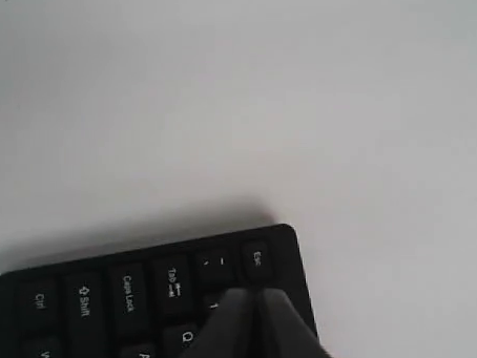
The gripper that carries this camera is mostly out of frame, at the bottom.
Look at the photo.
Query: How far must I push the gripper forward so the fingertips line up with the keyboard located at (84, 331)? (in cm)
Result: Approx. 8.8 cm.
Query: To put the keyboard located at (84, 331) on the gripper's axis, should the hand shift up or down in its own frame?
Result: Down.
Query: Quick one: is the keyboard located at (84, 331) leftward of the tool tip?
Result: Yes.
